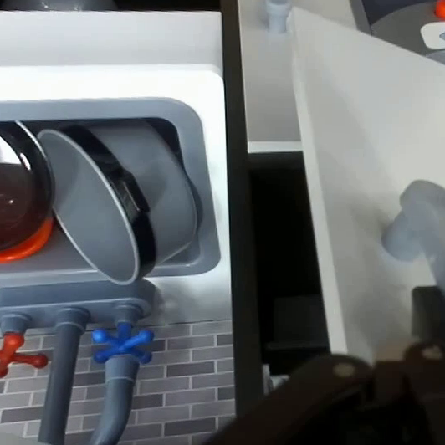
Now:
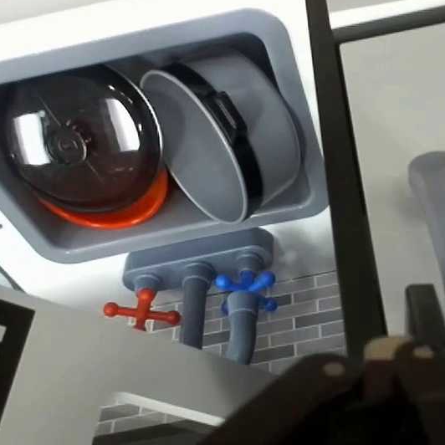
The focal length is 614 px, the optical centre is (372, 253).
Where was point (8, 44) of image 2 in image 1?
out of view
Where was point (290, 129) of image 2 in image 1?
[189, 200]
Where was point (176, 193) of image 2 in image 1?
[60, 237]
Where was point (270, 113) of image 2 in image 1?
[171, 190]
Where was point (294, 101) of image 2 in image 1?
[196, 178]
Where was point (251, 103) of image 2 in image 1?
[154, 174]
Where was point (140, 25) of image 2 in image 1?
[50, 95]
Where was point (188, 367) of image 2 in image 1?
out of view
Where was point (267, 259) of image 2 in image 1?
[146, 310]
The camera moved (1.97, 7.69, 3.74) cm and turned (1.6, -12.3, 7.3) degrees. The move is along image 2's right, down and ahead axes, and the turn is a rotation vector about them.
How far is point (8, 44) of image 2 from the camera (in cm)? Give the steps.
Same point in image 1: out of view, so can't triangulate
Depth by eye ≈ 39.1 cm
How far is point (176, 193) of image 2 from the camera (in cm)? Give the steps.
Same point in image 1: (60, 237)
Lens distortion: small
Corrected for the turn = (60, 237) rotated by (-1.6, 12.3, -7.3) degrees = (213, 283)
Disparity in y = 283 − 193 = 90 px
Pixels from centre = 283 − 253 = 30 px
Depth = (focal length × move down − pixels from centre × move ahead) ÷ disparity = (614 × 7.69 − 30 × 3.74) ÷ 90 = (4721.66 − 112.2) ÷ 90 = 4609.46 ÷ 90 = 51.2 cm
